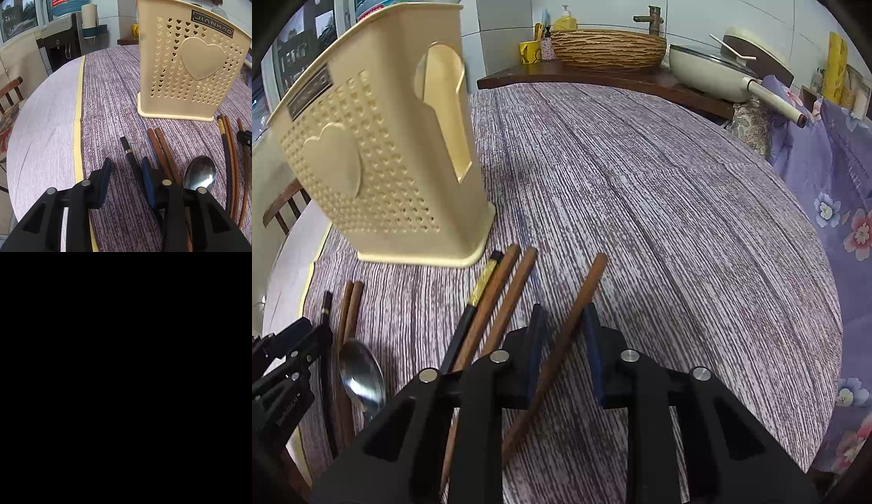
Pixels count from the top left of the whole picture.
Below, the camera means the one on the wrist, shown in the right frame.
distance from camera to the table at column 678, row 193? I need it in m. Just the number.
0.192
distance from camera to the spot at column 749, row 297? I need it in m. Just the number.
0.128
distance from camera to the spot at column 449, row 159? I need it in m. Just the number.
0.105
distance from camera to the spot at column 739, row 98? I need it in m. Just the number.
0.409
distance from camera to the spot at column 612, row 282? I need it in m. Just the number.
0.141
distance from camera to the spot at column 577, row 60? I need it in m. Just the number.
0.536
Guess how far the spot at column 414, row 239 is from the lens. I need it in m. Just the number.
0.133
